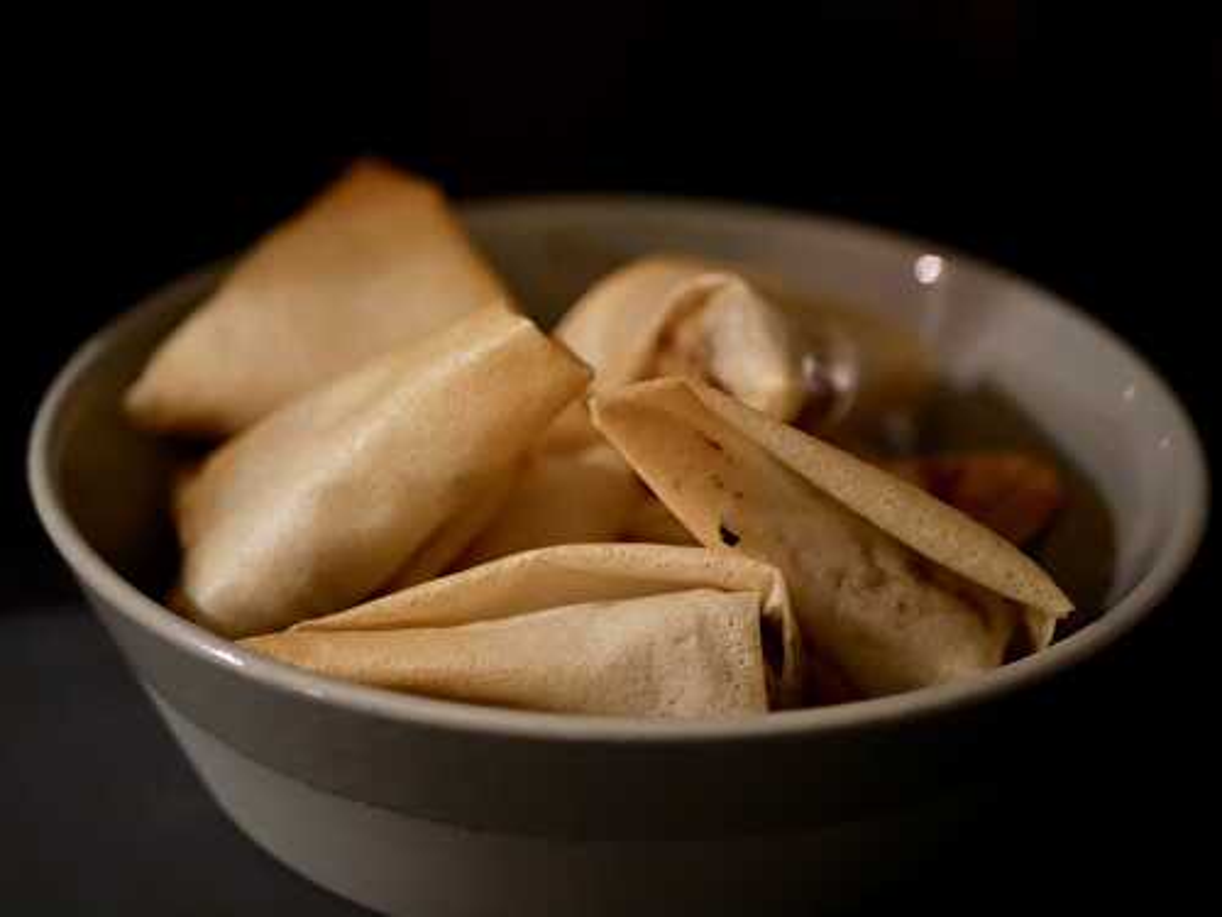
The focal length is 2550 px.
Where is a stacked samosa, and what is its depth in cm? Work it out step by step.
Location: (839, 541)
Edge pixels: (600, 399), (1035, 649)
Apparent size = sqrt((1035 - 600)^2 + (649 - 399)^2) = 502 px
Real size: about 7.8 cm
Depth = focal length * real size / apparent size = 2550 * 7.8 / 502 = 39.6 cm
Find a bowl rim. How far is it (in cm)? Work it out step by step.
Location: (643, 732)
Edge pixels: (47, 526), (1201, 526)
Apparent size = 1201 - 47 = 1154 px
Real size: about 16.9 cm
Depth = focal length * real size / apparent size = 2550 * 16.9 / 1154 = 37.3 cm
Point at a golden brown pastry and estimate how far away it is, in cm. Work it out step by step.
Location: (573, 634)
Edge pixels: (245, 644), (797, 634)
Apparent size = sqrt((797 - 245)^2 + (644 - 634)^2) = 552 px
Real size: about 8.2 cm
Depth = focal length * real size / apparent size = 2550 * 8.2 / 552 = 37.9 cm
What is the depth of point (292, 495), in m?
0.41
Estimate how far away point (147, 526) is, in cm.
46.7
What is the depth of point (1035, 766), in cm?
38.2
